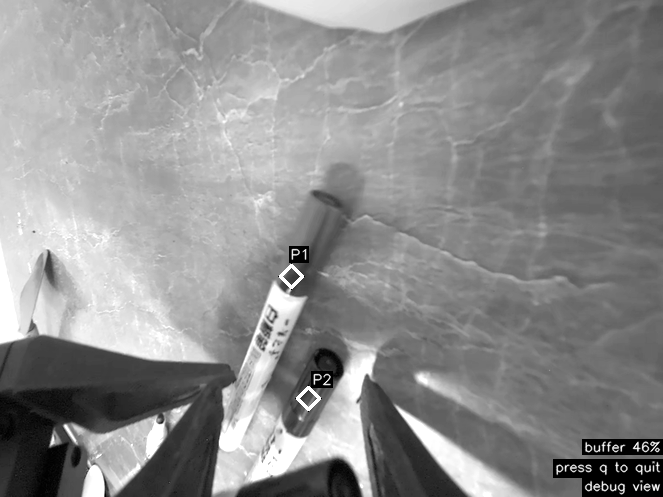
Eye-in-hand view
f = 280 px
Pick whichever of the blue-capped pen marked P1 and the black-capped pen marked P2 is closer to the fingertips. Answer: black-capped pen
